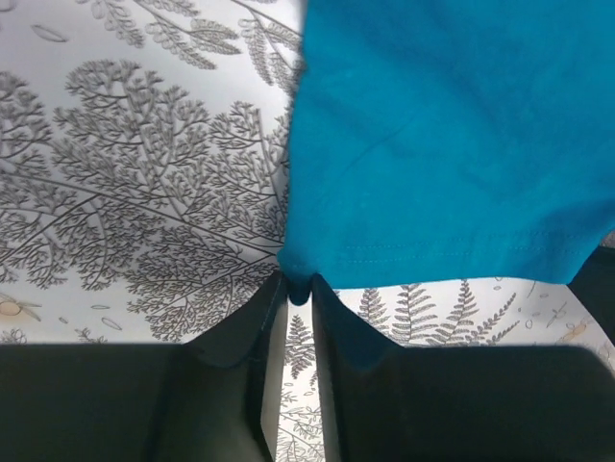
What depth would a depth sensor at the camera report for the point at <384, 231>, in centimeters? Reply in plain English.

Roughly 14.7 cm.

i need the depth for the teal t-shirt near <432, 145>
Use centimeters. Reply in plain English.

Around 12.7 cm.

Which is farther from the spot the photo was taken from, the point at <448, 298> or the point at <307, 219>? Reply in plain English.

That would be the point at <448, 298>.

how far between the teal t-shirt near <432, 145> and the point at <448, 298>
Use centimeters. Reply in plain English.

Best guess: 8.8 cm.

